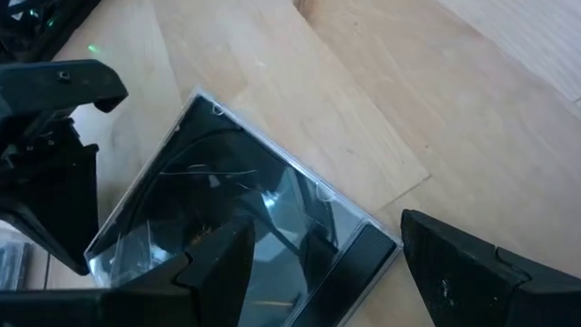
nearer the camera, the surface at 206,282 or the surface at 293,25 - The surface at 206,282.
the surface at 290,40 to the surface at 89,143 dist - 17 cm.
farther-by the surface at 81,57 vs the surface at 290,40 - 12 cm.
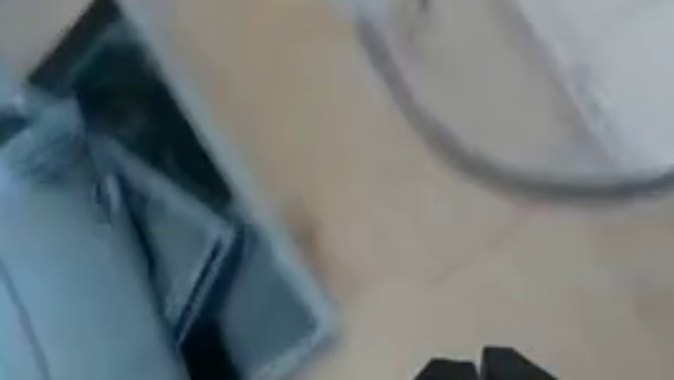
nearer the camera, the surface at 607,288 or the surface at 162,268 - The surface at 607,288.
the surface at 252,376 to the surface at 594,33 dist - 13 cm.
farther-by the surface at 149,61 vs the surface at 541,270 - 7 cm.
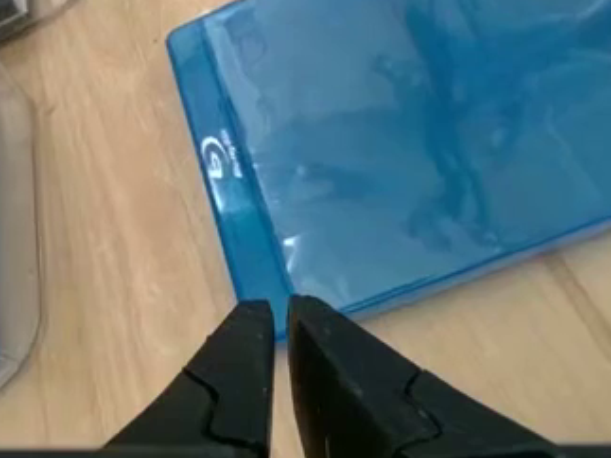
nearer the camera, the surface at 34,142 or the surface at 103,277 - The surface at 103,277.
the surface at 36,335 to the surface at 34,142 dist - 9 cm.
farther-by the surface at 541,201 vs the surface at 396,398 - 11 cm.
